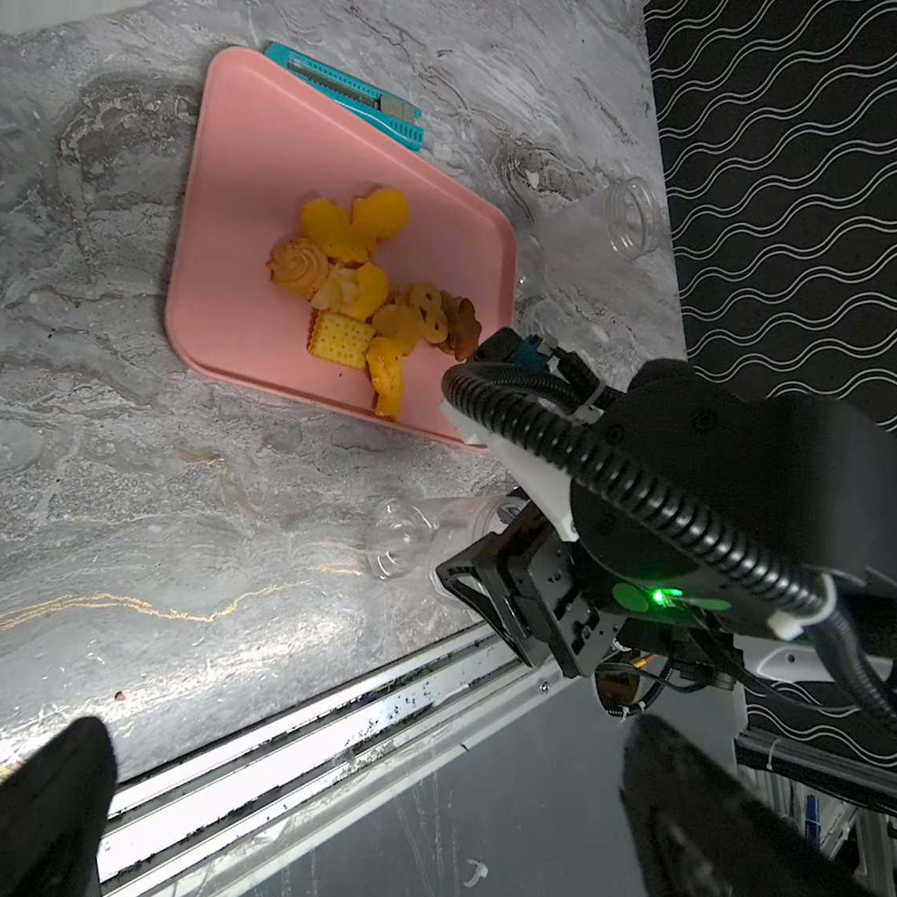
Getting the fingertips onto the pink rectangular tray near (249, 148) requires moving 8.5cm left, 9.6cm up and 35.7cm forward.
